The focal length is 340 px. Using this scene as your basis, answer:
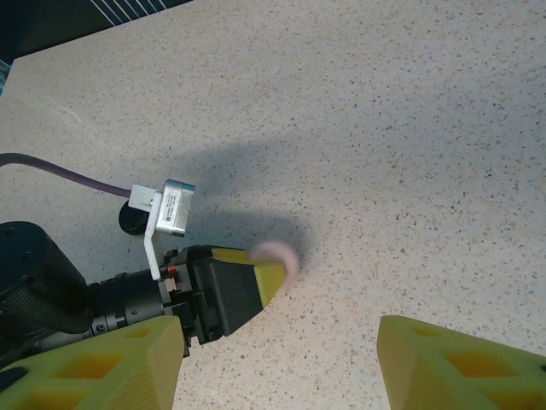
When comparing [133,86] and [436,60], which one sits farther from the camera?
[133,86]

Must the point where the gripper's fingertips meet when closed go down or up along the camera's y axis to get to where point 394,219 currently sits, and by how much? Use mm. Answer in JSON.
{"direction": "up", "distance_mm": 25}

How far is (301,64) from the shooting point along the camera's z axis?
0.41 meters

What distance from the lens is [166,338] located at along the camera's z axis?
0.269ft

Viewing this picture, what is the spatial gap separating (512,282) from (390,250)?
0.315 feet

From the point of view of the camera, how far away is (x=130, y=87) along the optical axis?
514mm

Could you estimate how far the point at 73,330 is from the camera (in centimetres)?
22.2

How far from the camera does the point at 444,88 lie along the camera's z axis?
0.34m

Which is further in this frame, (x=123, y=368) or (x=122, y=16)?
(x=122, y=16)

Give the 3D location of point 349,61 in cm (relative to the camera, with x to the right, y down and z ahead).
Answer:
(8.8, -17.1, 38.7)

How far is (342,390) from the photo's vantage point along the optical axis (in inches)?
11.09

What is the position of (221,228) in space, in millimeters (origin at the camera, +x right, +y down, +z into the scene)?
(-59, 22, 376)

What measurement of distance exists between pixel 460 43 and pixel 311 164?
19.9cm

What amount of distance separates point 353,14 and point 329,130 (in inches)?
6.38

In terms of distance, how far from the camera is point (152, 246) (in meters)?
0.25

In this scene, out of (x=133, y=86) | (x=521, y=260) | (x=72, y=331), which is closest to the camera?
(x=72, y=331)

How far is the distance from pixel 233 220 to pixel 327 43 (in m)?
0.25

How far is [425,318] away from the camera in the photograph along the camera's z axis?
0.913ft

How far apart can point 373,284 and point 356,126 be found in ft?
0.54

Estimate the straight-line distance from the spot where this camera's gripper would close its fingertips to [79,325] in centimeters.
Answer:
19.4

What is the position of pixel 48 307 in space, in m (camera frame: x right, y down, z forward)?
(-0.138, 0.060, 0.201)

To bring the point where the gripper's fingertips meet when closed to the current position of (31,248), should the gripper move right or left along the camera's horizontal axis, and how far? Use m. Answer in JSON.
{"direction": "left", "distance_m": 0.148}

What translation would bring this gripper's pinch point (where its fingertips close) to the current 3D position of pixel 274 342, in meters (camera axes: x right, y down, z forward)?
(-0.001, 0.092, 0.221)

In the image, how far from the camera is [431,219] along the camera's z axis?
0.990ft

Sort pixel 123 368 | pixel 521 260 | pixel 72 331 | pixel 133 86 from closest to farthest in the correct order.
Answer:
pixel 123 368 → pixel 72 331 → pixel 521 260 → pixel 133 86

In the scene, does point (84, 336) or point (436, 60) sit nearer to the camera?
point (84, 336)

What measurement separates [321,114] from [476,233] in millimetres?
199
